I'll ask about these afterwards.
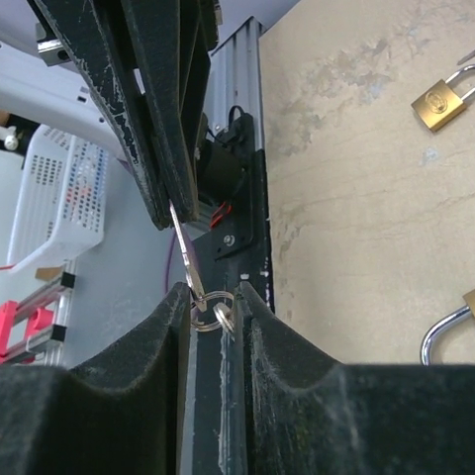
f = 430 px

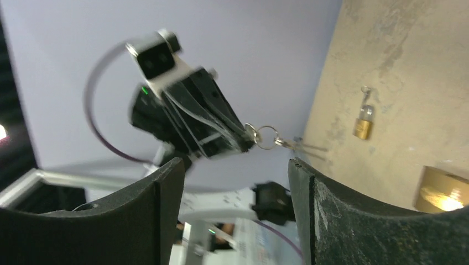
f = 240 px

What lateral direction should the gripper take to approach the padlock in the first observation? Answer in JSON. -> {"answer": "right"}
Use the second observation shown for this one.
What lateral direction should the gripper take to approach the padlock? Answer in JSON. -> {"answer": "right"}
